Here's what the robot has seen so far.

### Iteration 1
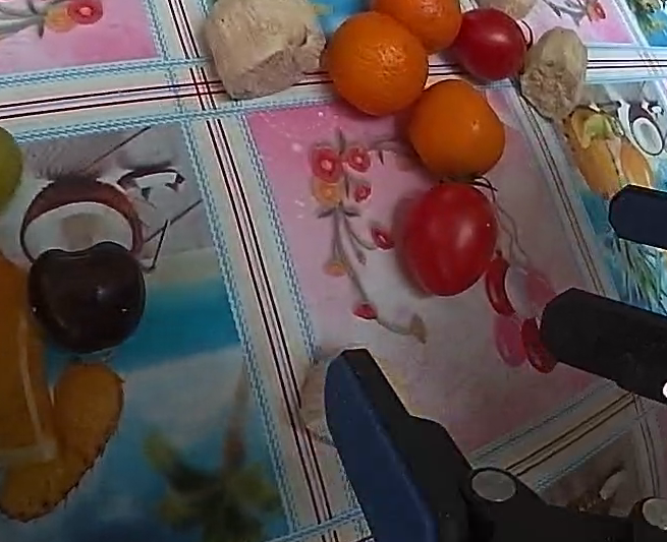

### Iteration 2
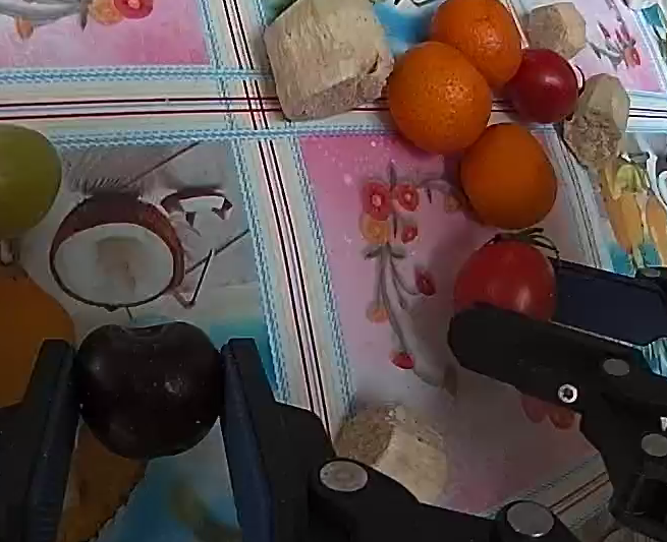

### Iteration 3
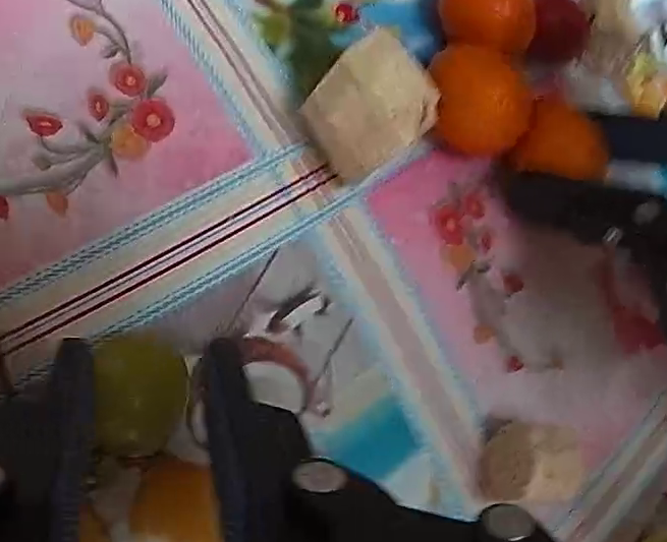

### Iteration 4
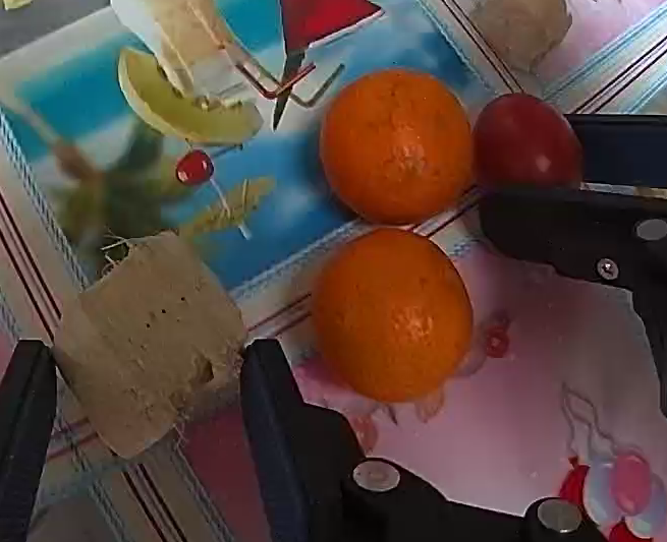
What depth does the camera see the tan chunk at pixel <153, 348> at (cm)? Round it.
11 cm
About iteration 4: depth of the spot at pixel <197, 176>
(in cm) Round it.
15 cm
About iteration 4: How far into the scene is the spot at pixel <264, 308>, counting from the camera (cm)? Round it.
14 cm
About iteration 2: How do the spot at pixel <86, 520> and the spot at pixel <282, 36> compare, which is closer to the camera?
The spot at pixel <86, 520>
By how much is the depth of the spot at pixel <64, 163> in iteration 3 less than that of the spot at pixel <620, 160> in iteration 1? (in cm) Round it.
14 cm
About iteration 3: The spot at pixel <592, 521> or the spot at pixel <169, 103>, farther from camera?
The spot at pixel <592, 521>
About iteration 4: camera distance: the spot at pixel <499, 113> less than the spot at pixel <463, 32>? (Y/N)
Y
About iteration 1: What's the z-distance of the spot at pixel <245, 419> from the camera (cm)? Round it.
17 cm
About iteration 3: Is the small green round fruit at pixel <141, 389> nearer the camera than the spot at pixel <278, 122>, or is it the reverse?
The small green round fruit at pixel <141, 389>
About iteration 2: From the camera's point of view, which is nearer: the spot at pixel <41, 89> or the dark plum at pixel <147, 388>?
The dark plum at pixel <147, 388>
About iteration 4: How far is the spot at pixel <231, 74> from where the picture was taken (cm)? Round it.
15 cm
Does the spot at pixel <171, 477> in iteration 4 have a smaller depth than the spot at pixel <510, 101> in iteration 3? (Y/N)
Y
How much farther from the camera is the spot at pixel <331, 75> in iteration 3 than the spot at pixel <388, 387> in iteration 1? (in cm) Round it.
5 cm
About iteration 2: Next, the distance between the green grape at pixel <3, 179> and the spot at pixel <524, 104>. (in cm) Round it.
19 cm
